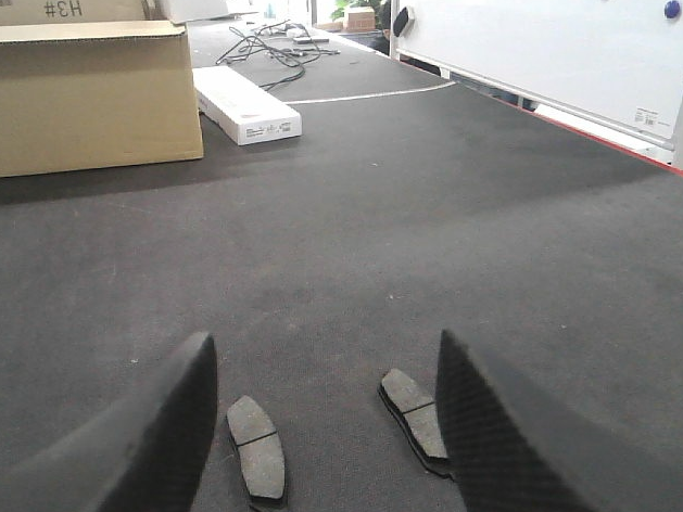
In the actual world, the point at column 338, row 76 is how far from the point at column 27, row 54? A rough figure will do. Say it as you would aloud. one hundred centimetres
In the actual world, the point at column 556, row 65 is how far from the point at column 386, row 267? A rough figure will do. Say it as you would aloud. eighty-three centimetres
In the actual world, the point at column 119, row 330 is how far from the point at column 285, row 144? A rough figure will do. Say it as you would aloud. sixty-two centimetres
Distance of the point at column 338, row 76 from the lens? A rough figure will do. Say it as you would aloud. one hundred sixty-seven centimetres
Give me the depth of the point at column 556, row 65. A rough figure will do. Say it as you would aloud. one hundred twenty-three centimetres
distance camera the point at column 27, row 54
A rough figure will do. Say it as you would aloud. eighty-four centimetres
